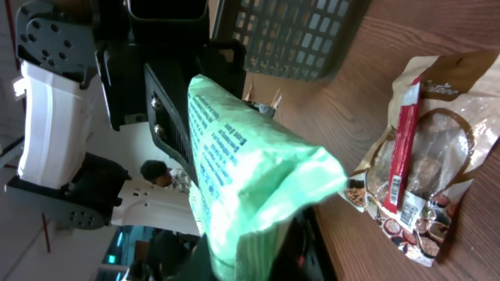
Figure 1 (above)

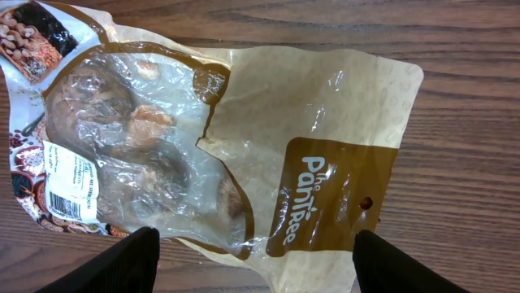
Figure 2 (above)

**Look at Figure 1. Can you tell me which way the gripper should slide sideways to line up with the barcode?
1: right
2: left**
1: right

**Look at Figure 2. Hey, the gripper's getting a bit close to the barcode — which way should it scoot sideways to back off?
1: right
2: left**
1: right

